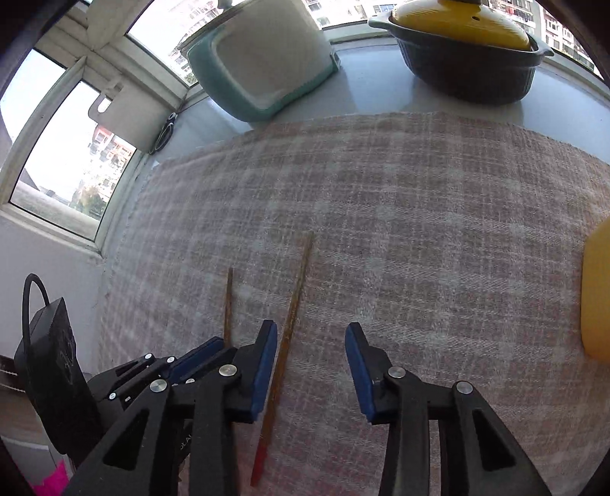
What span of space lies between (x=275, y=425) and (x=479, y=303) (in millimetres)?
163

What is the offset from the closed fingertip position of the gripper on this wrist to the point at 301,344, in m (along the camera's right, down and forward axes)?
(-0.005, 0.017, 0.026)

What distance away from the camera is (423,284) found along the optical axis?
13.1 cm

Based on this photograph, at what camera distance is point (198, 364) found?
15.2 centimetres

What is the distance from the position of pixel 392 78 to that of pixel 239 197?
8.77 inches

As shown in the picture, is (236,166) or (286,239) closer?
(286,239)

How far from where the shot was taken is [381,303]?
14.0 centimetres

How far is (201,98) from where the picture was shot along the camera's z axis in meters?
0.423

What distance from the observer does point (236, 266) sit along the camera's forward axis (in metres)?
0.199

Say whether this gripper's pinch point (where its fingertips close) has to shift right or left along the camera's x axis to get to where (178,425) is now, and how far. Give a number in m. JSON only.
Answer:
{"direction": "left", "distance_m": 0.048}

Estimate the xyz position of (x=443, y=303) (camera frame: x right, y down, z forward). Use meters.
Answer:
(0.082, 0.023, 0.123)

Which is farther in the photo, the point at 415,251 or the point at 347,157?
the point at 347,157

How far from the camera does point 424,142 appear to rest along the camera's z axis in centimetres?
15.4

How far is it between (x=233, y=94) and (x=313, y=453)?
31.9 cm

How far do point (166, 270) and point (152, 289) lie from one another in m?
0.040

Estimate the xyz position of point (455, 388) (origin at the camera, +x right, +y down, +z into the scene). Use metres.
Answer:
(0.055, 0.045, 0.065)

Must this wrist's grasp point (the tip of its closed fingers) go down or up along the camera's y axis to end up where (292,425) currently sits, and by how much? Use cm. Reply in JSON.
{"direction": "down", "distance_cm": 7.8}

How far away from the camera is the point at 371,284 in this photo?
146 millimetres

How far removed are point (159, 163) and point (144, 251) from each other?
0.741 ft

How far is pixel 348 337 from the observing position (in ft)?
0.362

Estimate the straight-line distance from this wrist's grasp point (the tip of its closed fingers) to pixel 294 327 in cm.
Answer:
3.3

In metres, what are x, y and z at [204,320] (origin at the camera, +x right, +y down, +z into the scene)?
(-0.095, 0.051, 0.200)

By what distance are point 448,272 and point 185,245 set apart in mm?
256

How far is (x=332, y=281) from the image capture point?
0.158 meters

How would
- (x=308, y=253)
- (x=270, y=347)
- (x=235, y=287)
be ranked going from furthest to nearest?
(x=235, y=287) > (x=308, y=253) > (x=270, y=347)

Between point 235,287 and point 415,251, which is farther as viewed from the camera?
point 235,287

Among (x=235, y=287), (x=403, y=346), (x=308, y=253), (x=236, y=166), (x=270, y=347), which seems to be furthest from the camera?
(x=236, y=166)
